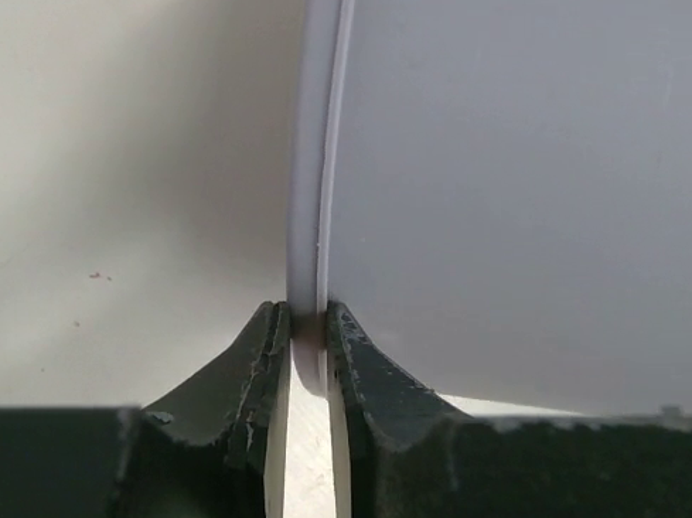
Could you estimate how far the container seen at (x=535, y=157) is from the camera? 5.8 inches
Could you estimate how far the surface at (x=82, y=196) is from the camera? 11.6 inches
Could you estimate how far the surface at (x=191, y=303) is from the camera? 12.2 inches
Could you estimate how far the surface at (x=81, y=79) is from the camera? 11.6 inches
